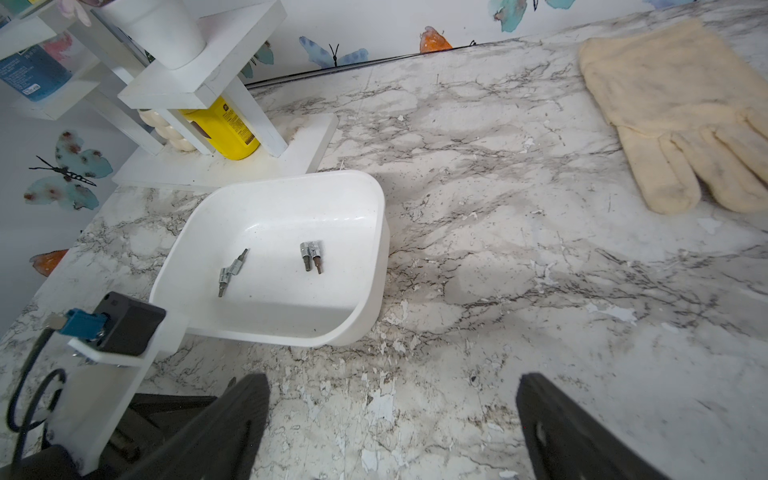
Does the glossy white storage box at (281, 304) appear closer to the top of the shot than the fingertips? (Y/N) Y.
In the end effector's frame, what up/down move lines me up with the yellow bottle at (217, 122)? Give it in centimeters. 5.5 up
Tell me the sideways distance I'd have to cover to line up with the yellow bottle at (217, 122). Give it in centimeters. 23.4 to the left
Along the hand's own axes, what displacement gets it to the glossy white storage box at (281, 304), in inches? 4.7 to the left, 4.2 down, 6.9 forward
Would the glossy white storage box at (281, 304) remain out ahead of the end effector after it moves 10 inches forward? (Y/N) N.
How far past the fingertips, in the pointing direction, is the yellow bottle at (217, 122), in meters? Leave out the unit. 0.331
